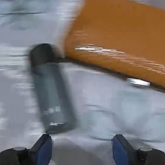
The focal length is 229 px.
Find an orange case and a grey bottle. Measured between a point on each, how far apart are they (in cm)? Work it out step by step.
Orange case: at (148, 45), depth ≈ 18.1 cm
Grey bottle: at (53, 90), depth ≈ 17.5 cm
Offset in the image plane ≈ 8.5 cm
Depth offset = 18.1 - 17.5 = 0.6 cm
Distance = sqrt(offset in the image plane^2 + depth offset^2) = sqrt(8.5^2 + 0.6^2) = 8.5 cm
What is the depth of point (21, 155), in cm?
10.2
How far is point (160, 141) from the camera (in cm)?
16.1
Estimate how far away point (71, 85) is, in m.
0.189
